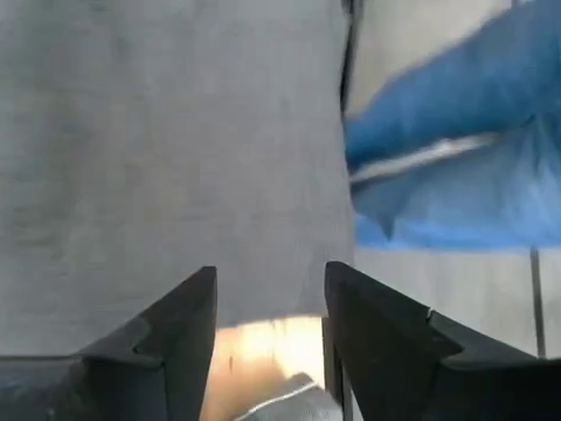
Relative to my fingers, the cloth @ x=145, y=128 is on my left.
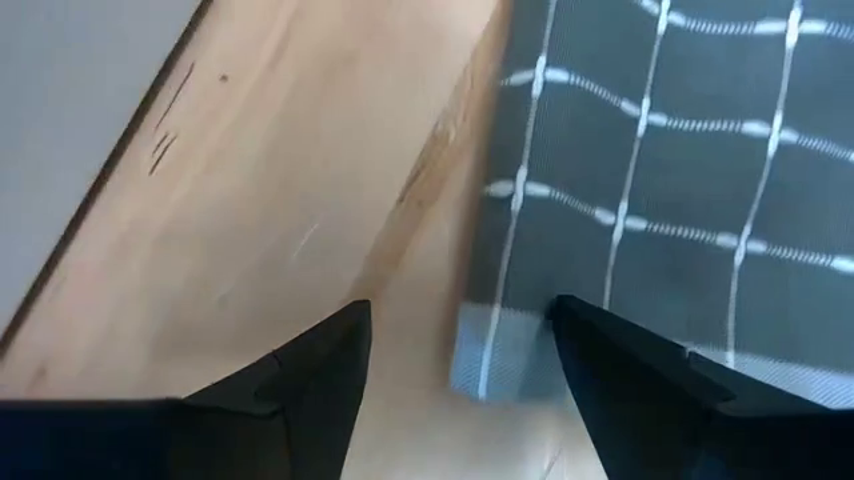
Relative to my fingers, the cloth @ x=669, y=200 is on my right.
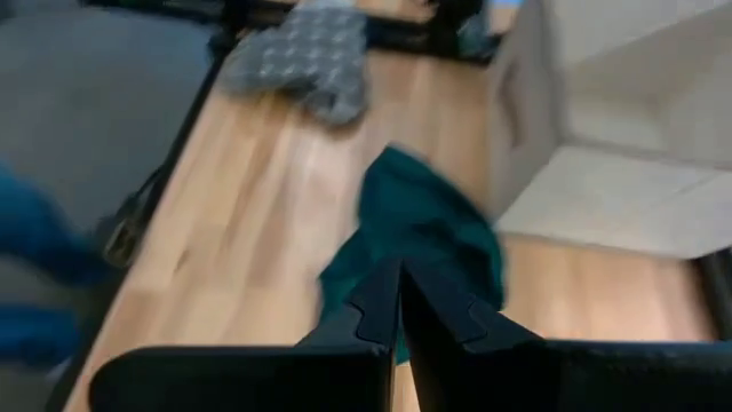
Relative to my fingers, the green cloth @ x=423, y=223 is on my right.
